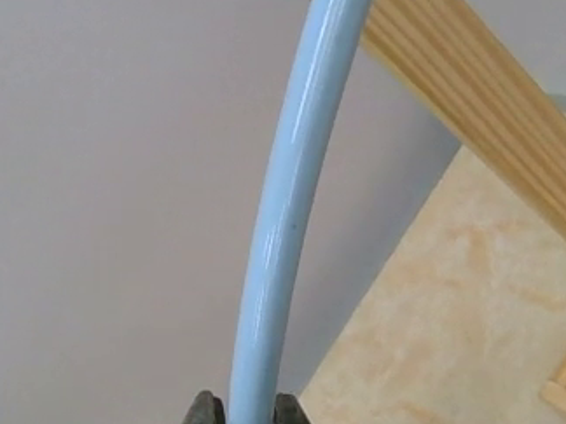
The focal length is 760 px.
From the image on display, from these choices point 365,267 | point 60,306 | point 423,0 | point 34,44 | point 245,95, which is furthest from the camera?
point 365,267

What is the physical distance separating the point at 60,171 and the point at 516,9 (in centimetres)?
44.4

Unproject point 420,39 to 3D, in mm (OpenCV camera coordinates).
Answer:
(65, -81, 370)

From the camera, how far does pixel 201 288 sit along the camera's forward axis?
752 millimetres

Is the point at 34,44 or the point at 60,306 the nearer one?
the point at 34,44

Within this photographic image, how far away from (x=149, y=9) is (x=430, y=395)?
0.421m

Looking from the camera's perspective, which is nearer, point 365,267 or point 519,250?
point 519,250

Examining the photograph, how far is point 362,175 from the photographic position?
830 millimetres

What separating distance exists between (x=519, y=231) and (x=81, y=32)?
0.428 meters

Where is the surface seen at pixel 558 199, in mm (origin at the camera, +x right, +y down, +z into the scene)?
(163, -7, 452)

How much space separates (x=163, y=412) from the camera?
0.756m

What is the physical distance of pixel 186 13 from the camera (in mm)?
689

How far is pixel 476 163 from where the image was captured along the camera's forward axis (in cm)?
80.1

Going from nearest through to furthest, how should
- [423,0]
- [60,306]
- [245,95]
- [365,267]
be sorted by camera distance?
1. [423,0]
2. [60,306]
3. [245,95]
4. [365,267]

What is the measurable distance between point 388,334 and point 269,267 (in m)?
0.666

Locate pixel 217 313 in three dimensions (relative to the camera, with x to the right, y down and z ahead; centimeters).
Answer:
(-6.7, 10.4, 76.5)

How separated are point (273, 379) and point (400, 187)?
30.07 inches

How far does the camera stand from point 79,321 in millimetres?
691

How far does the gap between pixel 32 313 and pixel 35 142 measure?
0.151 m

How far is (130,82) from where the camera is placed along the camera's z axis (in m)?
0.674

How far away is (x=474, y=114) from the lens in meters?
0.400

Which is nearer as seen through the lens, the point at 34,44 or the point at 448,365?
the point at 34,44

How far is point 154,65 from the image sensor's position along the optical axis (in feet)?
2.241
